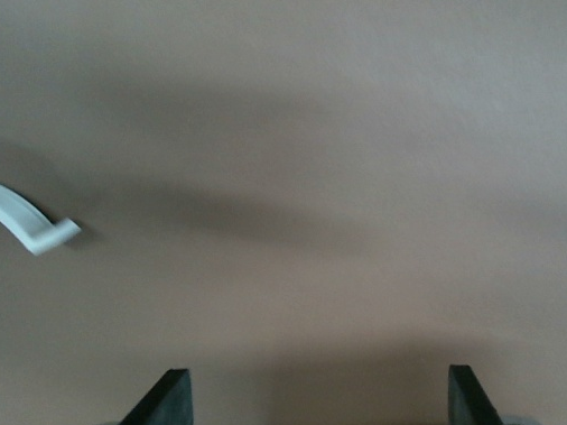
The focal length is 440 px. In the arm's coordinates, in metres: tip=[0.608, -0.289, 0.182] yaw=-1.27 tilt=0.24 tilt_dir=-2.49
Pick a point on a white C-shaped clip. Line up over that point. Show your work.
White C-shaped clip: pixel (14, 211)
Where the gripper would land: (315, 217)
Gap right in the image ≈ -0.213 m
Gap up in the image ≈ 0.021 m
Image right, in the arm's axes = (cos(yaw), sin(yaw)) = (cos(-1.27), sin(-1.27)) = (0.296, -0.955)
Image up, in the arm's axes = (-sin(yaw), cos(yaw)) = (0.955, 0.296)
Move = gap right × image right + gap up × image up = -0.213 × (0.296, -0.955) + 0.021 × (0.955, 0.296) = (-0.043, 0.210) m
New position = tip + move = (0.608, -0.289) + (-0.043, 0.210) = (0.565, -0.079) m
Length of the move = √((-0.043)² + 0.210²) = 0.214 m
Lined up to begin with (within 0.02 m)? 0.214 ≥ 0.02, so no
